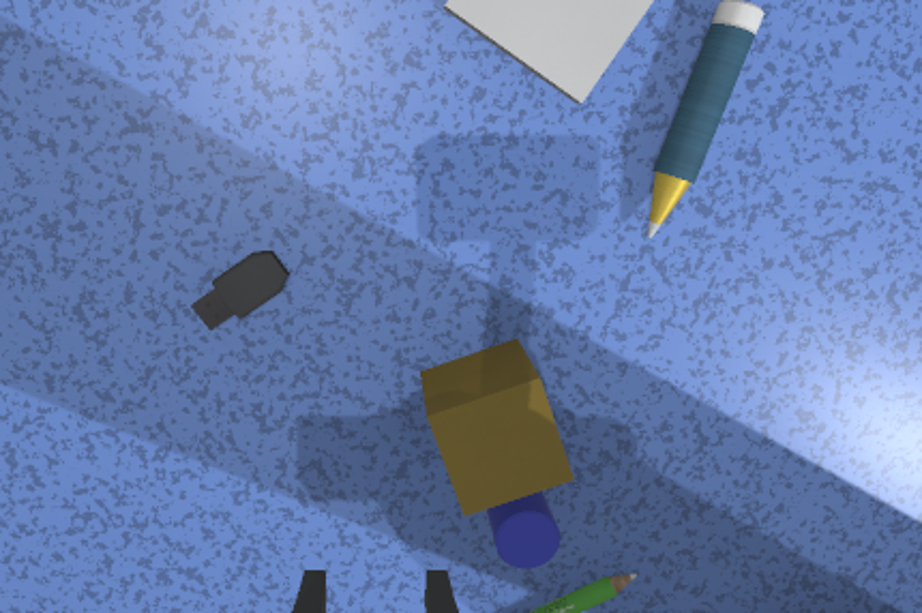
From the TCP, which is closer: the marker at (x=702, y=103) or the surface at (x=627, y=286)? Tell me briefly.
The surface at (x=627, y=286) is the nearer one.
State whether the cylinder appears left or right of the gripper. Tell me briefly.
I'm going with right.
How far is the cube at (x=494, y=427) from the end of the gripper fingers? Tell me briefly.
The fingertips are 0.098 meters from the cube at (x=494, y=427).
